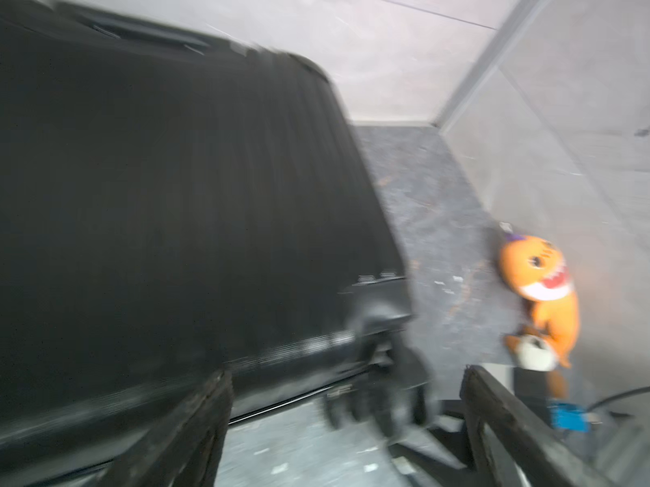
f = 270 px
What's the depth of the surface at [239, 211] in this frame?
~0.199 m
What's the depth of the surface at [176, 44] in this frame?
~0.257 m
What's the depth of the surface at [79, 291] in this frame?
~0.153 m
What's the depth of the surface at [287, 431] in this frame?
~0.339 m
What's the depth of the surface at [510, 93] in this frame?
~0.553 m
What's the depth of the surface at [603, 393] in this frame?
~0.503 m
